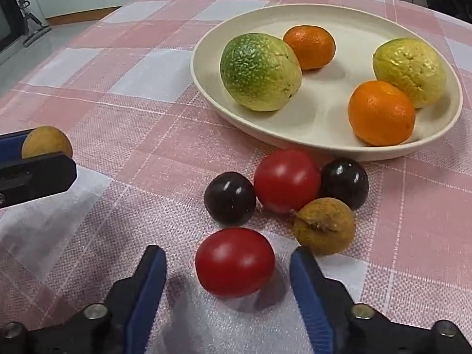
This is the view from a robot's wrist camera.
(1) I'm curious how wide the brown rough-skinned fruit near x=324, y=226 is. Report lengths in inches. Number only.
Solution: 1.0
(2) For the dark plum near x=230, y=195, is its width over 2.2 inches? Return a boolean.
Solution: False
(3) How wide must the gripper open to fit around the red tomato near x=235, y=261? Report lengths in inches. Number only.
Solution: 1.2
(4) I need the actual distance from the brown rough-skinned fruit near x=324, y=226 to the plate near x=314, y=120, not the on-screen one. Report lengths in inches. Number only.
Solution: 3.4
